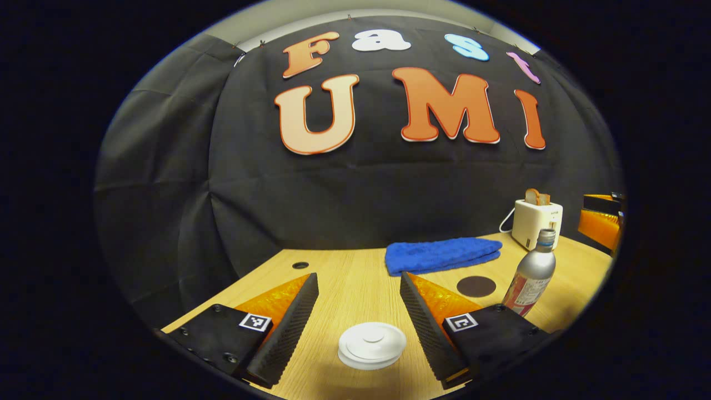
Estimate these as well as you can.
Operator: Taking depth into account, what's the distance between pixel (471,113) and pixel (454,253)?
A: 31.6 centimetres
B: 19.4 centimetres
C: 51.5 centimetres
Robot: C: 51.5 centimetres
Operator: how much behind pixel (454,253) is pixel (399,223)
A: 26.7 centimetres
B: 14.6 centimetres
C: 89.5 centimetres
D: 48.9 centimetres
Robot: B: 14.6 centimetres
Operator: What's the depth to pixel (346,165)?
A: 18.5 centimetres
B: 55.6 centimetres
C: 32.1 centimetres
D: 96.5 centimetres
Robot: B: 55.6 centimetres
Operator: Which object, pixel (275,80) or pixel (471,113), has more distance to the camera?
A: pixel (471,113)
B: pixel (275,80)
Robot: B: pixel (275,80)
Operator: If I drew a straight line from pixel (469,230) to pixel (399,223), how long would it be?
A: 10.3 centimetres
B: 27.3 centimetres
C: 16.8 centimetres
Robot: B: 27.3 centimetres
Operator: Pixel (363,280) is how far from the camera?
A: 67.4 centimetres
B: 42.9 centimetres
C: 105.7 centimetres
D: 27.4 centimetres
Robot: B: 42.9 centimetres
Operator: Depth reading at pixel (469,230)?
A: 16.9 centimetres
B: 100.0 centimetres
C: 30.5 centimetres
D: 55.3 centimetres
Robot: D: 55.3 centimetres
